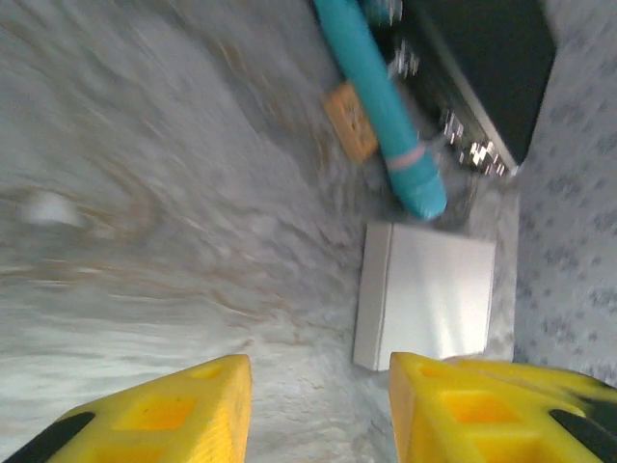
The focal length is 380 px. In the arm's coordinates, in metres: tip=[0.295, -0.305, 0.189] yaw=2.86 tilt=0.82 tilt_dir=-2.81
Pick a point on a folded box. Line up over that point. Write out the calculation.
Folded box: pixel (424, 294)
Spot straight below the gripper: (127, 288)
Error right in the image ≈ 0.257 m
Error up in the image ≈ -0.030 m
Image right, in the arm's axes = (cos(yaw), sin(yaw)) = (cos(2.86), sin(2.86)) = (-0.961, 0.278)
Image up, in the arm's axes = (-sin(yaw), cos(yaw)) = (-0.278, -0.961)
Move = error right × image right + error up × image up = 0.257 × (-0.961, 0.278) + (-0.030) × (-0.278, -0.961) = (-0.239, 0.100) m
Target = tip + move = (0.295, -0.305) + (-0.239, 0.100) = (0.056, -0.205) m
Length of the move = √((-0.239)² + 0.100²) = 0.259 m
Lined up already (within 0.02 m)? 0.259 ≥ 0.02, so no
